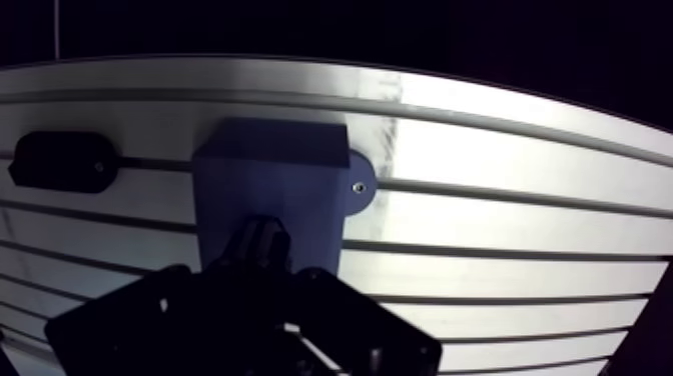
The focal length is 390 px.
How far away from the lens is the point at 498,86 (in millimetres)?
221

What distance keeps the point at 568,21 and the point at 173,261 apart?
3.585 ft

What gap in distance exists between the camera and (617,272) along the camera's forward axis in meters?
0.288

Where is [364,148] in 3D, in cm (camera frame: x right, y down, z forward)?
(2.0, -3.1, 23.9)

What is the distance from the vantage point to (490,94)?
0.221 m

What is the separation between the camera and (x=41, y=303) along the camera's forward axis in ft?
1.052

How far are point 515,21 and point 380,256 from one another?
2.890 feet

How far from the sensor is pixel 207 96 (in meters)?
0.230

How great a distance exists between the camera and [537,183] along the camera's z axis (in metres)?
0.247

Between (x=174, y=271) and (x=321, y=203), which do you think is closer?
(x=174, y=271)

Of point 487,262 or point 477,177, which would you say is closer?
point 477,177

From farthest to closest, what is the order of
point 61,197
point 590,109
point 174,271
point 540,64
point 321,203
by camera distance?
point 540,64, point 61,197, point 590,109, point 321,203, point 174,271

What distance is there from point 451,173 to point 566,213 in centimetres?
10.8

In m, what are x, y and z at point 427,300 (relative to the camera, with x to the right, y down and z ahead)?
(0.078, 0.085, 0.303)

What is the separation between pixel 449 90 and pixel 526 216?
0.378ft

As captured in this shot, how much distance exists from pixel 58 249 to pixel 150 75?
196 millimetres

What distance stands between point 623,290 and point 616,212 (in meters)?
0.106

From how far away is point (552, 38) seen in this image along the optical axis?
0.856 metres

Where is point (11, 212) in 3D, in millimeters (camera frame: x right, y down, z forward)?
(-303, 13, 268)

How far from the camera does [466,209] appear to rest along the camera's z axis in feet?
0.848

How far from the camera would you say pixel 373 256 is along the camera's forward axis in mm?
277

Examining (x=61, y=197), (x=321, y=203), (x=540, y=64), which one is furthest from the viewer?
(x=540, y=64)

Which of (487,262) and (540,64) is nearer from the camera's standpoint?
(487,262)
